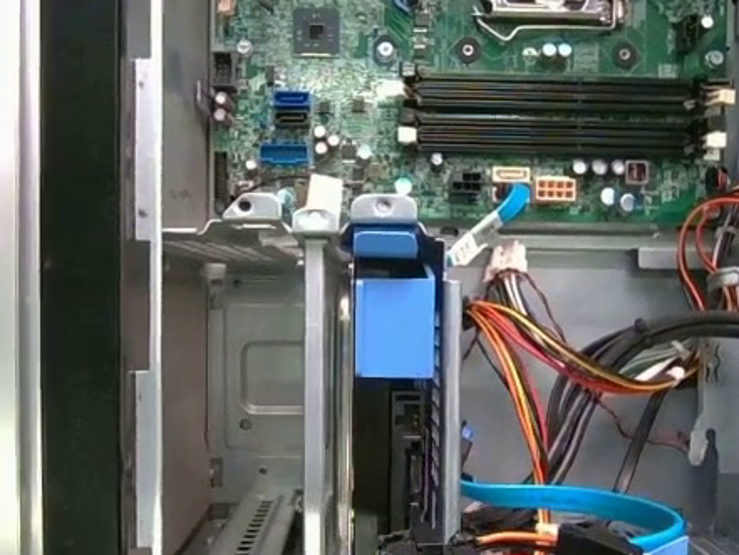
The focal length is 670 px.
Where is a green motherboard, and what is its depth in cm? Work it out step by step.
Pixel: (485, 14)
Edges: (215, 62), (728, 66)
Size in the image = √((728 - 215)² + (66 - 62)²) = 513 px
Real size ≈ 24.6 cm
Distance = focal length · real size / size in the image = 670 · 24.6 / 513 = 32.1 cm
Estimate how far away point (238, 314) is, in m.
0.332
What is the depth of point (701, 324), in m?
0.265
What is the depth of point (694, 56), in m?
0.319
